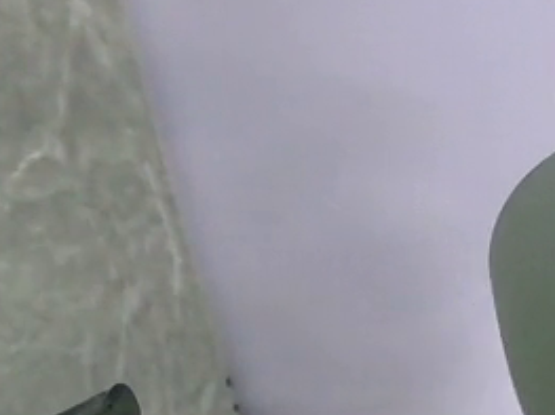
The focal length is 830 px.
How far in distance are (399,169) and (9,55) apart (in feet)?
1.251

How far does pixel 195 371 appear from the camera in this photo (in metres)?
0.800

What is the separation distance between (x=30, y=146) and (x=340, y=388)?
424 mm

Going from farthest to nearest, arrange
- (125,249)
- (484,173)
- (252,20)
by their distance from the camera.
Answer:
(252,20)
(484,173)
(125,249)

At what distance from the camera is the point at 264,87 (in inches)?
34.89

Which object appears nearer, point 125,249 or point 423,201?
point 125,249

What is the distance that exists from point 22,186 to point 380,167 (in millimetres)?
369

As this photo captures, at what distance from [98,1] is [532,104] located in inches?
16.49

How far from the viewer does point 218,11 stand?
2.930 feet

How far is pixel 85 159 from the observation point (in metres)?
0.717

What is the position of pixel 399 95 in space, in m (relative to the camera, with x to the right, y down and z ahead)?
(0.125, -0.112, 0.846)

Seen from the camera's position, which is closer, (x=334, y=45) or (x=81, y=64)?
(x=81, y=64)

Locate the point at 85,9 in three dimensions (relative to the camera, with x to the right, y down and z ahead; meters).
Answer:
(-0.163, -0.170, 0.780)

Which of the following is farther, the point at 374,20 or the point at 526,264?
the point at 374,20

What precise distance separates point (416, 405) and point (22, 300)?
1.493ft

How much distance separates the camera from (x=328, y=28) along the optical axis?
861mm

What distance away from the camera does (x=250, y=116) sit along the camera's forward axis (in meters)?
0.894

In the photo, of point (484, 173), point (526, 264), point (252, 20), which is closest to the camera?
point (526, 264)

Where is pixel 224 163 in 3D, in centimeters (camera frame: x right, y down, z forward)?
(-5.2, -4.5, 90.7)

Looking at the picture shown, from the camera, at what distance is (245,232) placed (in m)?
0.907

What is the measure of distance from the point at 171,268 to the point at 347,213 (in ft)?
0.626

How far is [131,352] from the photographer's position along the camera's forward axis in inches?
27.69

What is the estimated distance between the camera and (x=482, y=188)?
83.2 centimetres
